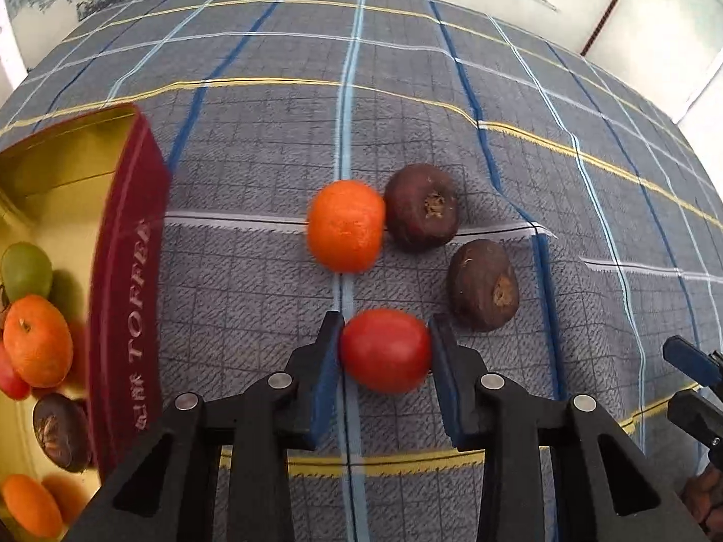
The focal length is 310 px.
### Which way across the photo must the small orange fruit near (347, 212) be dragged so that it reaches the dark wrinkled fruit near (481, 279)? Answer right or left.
right

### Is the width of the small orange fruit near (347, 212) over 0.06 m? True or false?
false

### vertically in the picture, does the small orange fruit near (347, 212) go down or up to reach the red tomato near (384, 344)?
down

